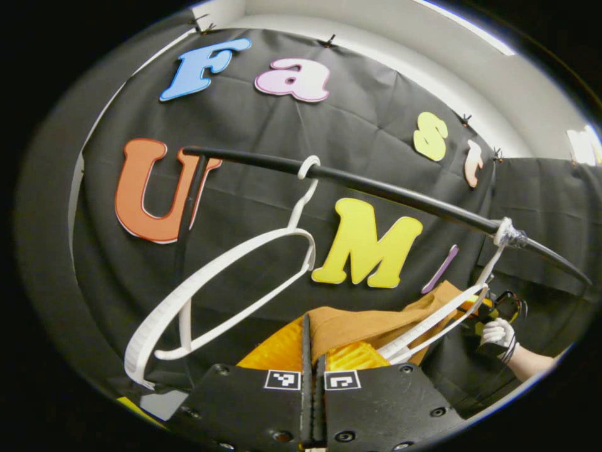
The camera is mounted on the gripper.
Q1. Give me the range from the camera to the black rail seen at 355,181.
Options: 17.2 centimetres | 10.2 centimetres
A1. 17.2 centimetres

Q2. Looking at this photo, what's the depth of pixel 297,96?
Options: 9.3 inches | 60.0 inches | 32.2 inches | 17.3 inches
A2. 17.3 inches

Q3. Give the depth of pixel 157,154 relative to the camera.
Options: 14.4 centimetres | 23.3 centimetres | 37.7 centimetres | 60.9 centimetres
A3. 37.7 centimetres

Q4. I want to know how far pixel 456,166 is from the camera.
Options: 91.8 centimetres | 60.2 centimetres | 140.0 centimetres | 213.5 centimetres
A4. 60.2 centimetres

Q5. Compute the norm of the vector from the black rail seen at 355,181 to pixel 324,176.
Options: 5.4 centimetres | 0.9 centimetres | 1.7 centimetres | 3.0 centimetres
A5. 3.0 centimetres

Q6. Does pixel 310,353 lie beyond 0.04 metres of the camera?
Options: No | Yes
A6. Yes

